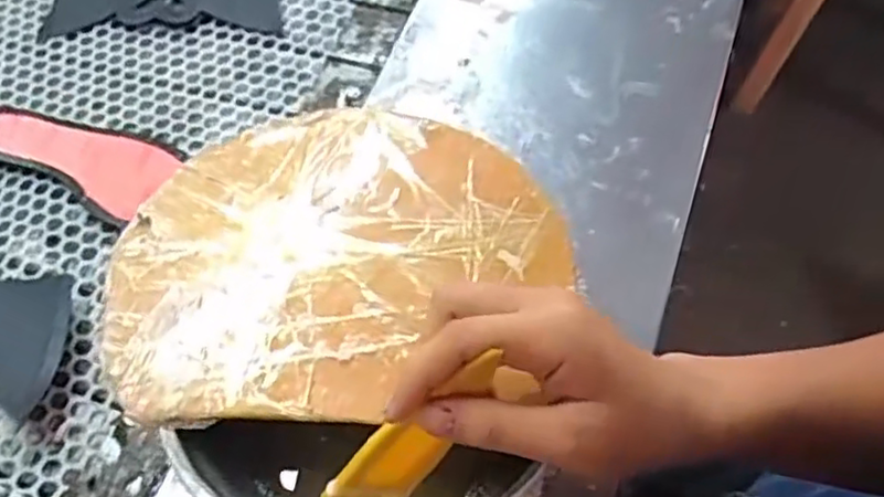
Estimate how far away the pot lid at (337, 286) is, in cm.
40.4
